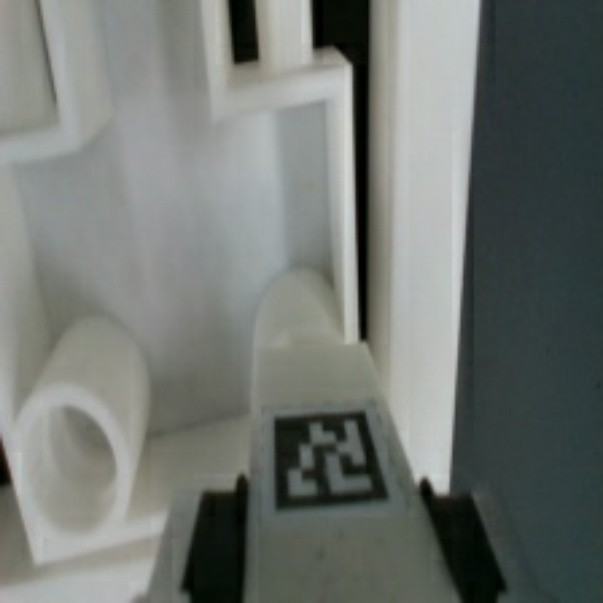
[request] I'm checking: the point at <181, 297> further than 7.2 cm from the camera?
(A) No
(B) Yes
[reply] B
